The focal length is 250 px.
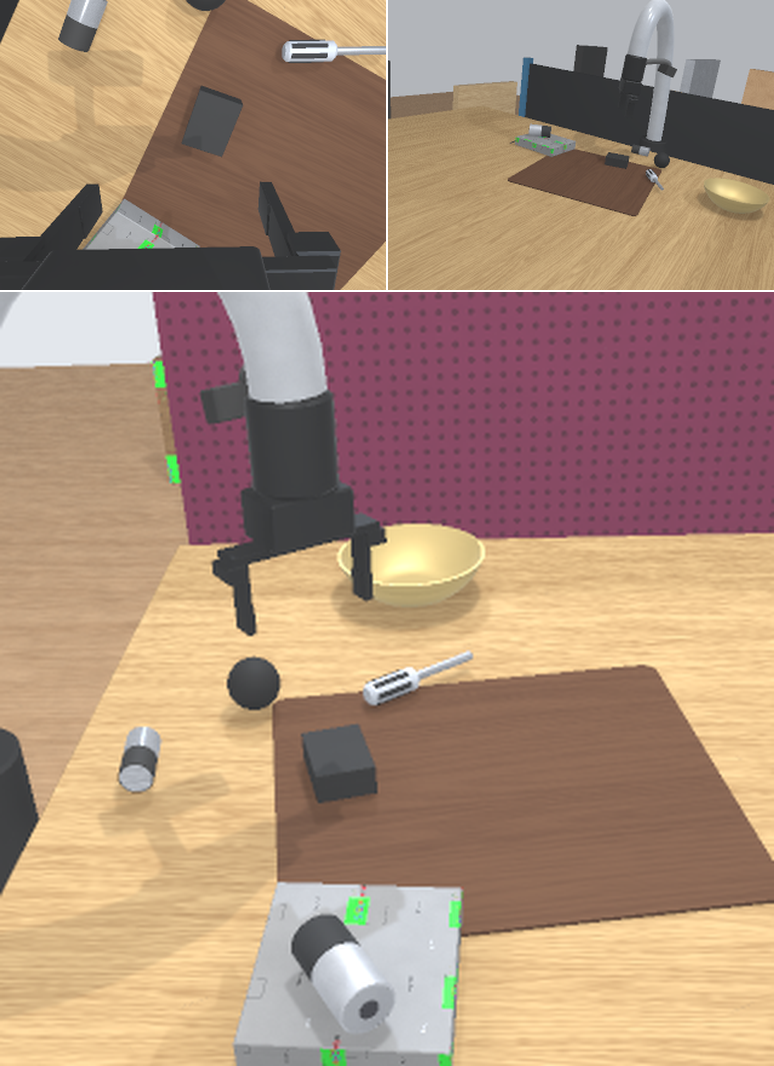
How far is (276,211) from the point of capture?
4.16 inches

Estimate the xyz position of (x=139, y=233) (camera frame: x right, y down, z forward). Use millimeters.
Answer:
(-59, 99, 302)

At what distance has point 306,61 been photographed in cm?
21.3

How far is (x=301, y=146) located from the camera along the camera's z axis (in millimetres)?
263

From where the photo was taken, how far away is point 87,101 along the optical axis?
0.879 ft

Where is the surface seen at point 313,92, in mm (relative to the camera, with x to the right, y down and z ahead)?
(125, -54, 237)

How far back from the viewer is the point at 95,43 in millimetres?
241

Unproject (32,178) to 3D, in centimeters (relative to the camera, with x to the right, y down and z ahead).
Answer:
(-18.6, 3.6, 31.5)

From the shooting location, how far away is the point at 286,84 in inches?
9.31

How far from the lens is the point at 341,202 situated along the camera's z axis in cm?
28.8

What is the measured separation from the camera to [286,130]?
0.844ft

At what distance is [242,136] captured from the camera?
0.265 metres
